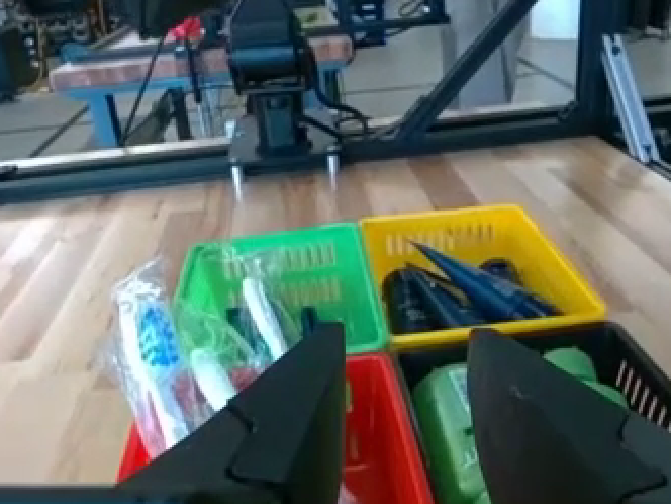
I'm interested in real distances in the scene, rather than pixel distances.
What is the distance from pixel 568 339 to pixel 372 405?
10.2cm

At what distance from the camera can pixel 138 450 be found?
26.5 cm

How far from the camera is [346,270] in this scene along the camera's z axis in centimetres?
45.4

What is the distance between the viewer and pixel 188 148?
2.698ft

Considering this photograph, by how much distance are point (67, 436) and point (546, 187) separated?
47.2 cm

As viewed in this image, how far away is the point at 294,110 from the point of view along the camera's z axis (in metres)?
0.743

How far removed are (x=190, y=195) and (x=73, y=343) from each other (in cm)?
28.7

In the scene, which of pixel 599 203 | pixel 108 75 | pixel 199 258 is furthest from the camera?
pixel 108 75

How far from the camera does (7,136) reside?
4.551 m

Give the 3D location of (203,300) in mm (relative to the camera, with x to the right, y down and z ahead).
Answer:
(-86, 31, 428)

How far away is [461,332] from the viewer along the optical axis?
0.322 meters

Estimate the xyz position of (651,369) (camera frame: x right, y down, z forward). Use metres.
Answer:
(0.139, 0.051, 0.283)

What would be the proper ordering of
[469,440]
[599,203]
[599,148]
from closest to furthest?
[469,440] < [599,203] < [599,148]

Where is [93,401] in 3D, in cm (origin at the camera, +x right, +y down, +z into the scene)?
(-14.6, 9.0, 39.8)

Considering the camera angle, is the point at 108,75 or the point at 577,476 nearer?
the point at 577,476

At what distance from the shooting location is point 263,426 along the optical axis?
71mm

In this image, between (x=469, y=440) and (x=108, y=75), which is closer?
(x=469, y=440)

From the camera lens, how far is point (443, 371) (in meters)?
0.308

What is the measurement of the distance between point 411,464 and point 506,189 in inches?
17.26

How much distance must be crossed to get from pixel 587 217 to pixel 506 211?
147 mm

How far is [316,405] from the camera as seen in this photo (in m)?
0.076

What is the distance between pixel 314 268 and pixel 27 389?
0.199 metres

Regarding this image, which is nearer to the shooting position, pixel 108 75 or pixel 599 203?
pixel 599 203
